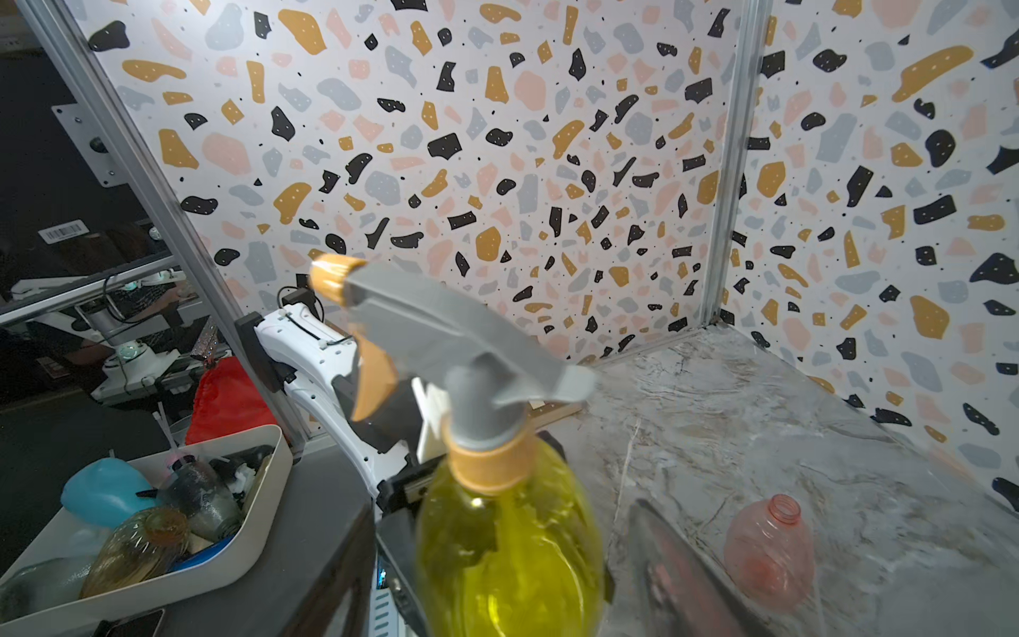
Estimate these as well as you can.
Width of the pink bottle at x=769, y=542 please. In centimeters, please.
11.4 centimeters.
